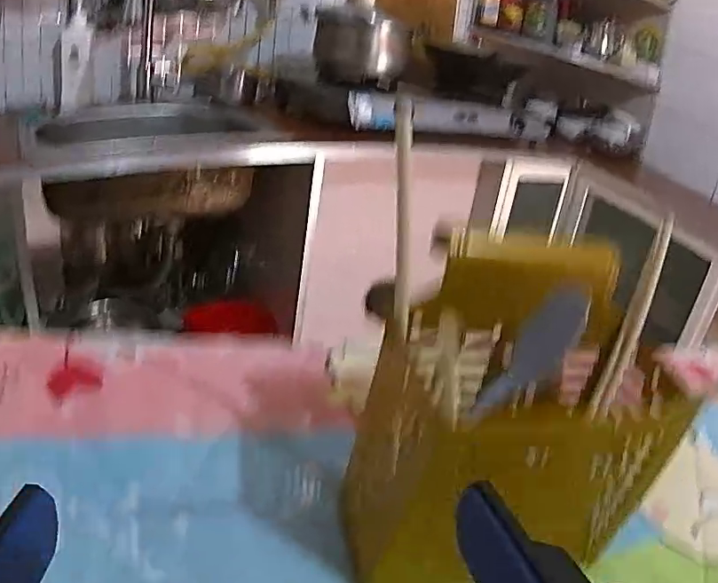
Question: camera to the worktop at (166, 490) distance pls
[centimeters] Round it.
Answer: ~27 centimeters.

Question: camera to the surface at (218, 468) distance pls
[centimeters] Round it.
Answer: ~29 centimeters.

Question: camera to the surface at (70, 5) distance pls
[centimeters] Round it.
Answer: ~109 centimeters.

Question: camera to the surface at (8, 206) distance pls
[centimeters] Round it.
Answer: ~124 centimeters.

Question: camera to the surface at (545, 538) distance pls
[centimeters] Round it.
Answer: ~25 centimeters.

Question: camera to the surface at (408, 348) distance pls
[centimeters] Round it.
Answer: ~22 centimeters.

